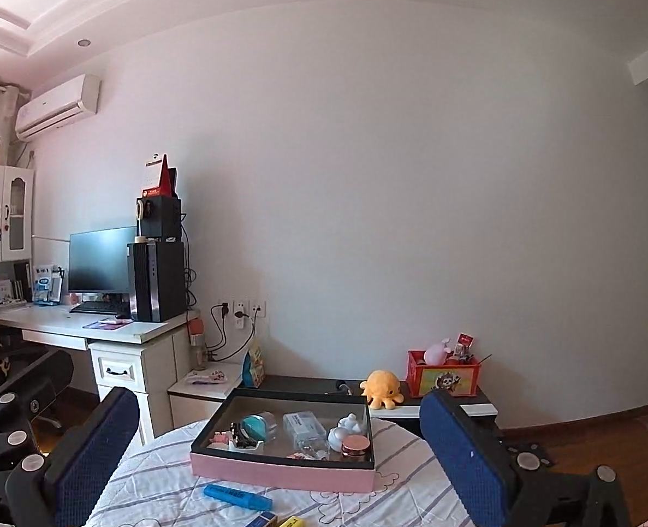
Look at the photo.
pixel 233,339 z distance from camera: 1.67 metres
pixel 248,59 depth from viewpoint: 1.67 metres
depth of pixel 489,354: 1.61 metres
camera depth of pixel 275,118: 1.67 metres
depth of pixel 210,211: 1.69 metres
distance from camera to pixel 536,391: 1.59 metres
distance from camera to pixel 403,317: 1.64 metres
